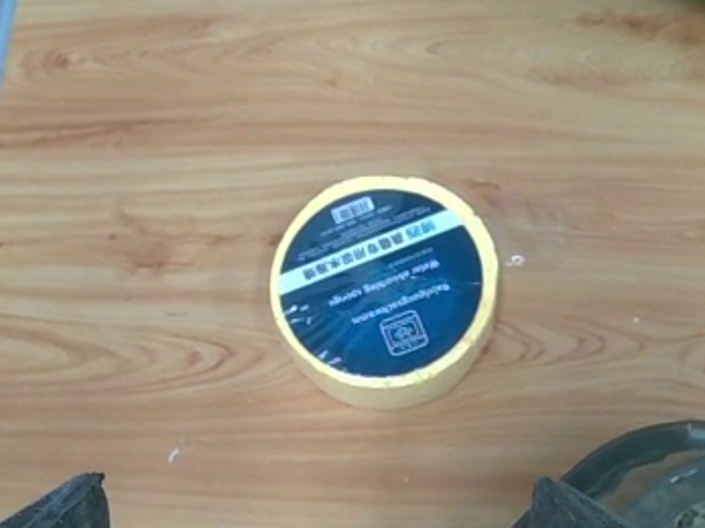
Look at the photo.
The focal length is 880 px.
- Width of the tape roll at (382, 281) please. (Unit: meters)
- ~0.104m
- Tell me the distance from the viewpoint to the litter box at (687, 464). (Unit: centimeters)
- ~32.0cm
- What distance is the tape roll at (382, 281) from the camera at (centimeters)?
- ~40.7cm
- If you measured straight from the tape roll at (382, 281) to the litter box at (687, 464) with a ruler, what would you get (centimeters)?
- ~15.7cm
